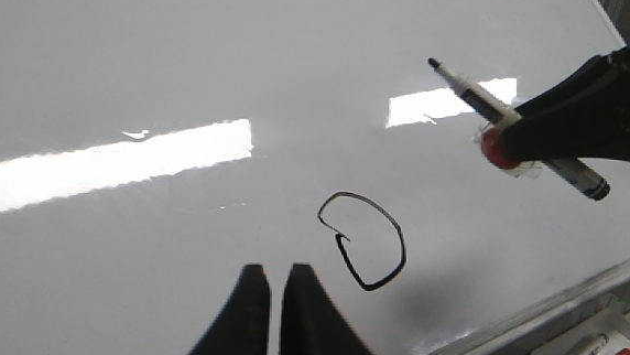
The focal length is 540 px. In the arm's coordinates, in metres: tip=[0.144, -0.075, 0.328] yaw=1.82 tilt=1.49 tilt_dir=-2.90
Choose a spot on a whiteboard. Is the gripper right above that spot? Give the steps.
Whiteboard: at (250, 35)
Spot straight below the gripper: (277, 303)
Gap right in the picture ≈ -0.016 m
Gap up in the picture ≈ 0.386 m
Picture right, in the arm's axes = (cos(yaw), sin(yaw)) = (cos(1.82), sin(1.82)) = (-0.247, 0.969)
Picture up, in the arm's axes = (-sin(yaw), cos(yaw)) = (-0.969, -0.247)
Move = gap right × picture right + gap up × picture up = -0.016 × (-0.247, 0.969) + 0.386 × (-0.969, -0.247) = (-0.370, -0.111) m
New position = tip + move = (0.144, -0.075) + (-0.370, -0.111) = (-0.226, -0.186) m
Distance to move = √((-0.370)² + (-0.111)²) = 0.386 m
Lined up (within 0.02 m)? 0.386 ≥ 0.02, so no
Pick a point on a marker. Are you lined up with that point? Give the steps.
Marker: at (571, 170)
Spot straight below the gripper: (277, 303)
Gap right in the picture ≈ 0.192 m
Gap up in the picture ≈ 0.209 m
Picture right, in the arm's axes = (cos(yaw), sin(yaw)) = (cos(1.82), sin(1.82)) = (-0.247, 0.969)
Picture up, in the arm's axes = (-sin(yaw), cos(yaw)) = (-0.969, -0.247)
Move = gap right × picture right + gap up × picture up = 0.192 × (-0.247, 0.969) + 0.209 × (-0.969, -0.247) = (-0.250, 0.134) m
New position = tip + move = (0.144, -0.075) + (-0.250, 0.134) = (-0.106, 0.059) m
Distance to move = √((-0.250)² + 0.134²) = 0.284 m
Lined up (within 0.02 m)? 0.284 ≥ 0.02, so no
